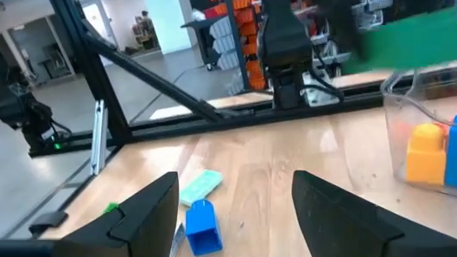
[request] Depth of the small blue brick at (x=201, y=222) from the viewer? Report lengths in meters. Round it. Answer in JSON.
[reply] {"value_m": 0.28}
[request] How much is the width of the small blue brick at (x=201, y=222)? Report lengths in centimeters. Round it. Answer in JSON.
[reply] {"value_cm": 3}
